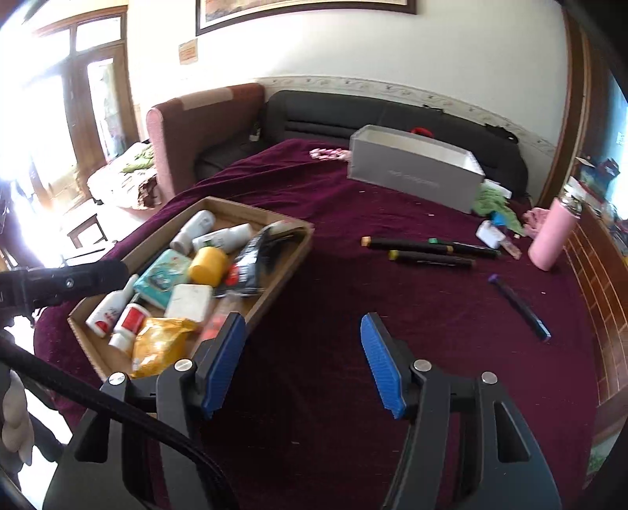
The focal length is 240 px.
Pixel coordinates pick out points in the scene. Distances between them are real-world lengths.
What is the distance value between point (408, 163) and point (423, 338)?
13.39 inches

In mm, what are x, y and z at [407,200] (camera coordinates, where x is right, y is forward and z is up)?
(211, 443, 116)

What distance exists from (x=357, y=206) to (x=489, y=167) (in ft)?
4.221

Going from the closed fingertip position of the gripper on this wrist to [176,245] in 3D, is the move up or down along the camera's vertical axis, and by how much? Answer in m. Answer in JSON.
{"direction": "up", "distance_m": 0.053}

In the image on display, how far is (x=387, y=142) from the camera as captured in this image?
549mm

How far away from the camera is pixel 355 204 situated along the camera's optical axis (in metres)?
0.424

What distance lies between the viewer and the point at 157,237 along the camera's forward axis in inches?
12.20

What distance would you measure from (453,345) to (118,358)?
37.6cm

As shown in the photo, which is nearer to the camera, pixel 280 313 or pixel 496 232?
pixel 280 313

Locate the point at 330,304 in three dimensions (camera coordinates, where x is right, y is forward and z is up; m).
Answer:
(0.033, 0.269, -0.052)

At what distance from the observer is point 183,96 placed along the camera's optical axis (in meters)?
1.031

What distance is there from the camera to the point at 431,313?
255 mm

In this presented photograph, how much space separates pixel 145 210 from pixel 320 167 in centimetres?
152.7

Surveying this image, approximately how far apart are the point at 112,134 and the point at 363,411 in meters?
3.451

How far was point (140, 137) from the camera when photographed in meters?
2.374

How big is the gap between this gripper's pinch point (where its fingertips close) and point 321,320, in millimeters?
129

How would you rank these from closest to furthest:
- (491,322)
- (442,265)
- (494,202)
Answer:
(491,322) → (442,265) → (494,202)

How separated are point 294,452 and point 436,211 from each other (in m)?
0.459

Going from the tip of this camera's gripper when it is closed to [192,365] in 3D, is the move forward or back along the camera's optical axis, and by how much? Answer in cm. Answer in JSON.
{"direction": "back", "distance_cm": 5.4}

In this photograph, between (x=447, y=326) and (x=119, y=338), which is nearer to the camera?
(x=119, y=338)

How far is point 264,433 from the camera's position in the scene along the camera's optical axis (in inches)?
6.47

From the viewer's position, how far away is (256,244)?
0.268m

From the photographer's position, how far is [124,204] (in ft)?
4.926

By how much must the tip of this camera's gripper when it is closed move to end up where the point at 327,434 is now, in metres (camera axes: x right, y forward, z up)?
(0.020, 0.035, -0.113)

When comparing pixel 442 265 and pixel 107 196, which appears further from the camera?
pixel 107 196

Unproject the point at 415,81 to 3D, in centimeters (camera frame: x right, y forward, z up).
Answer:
(74.0, 113.3, 114.8)

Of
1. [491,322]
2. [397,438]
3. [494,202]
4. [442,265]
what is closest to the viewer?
[397,438]
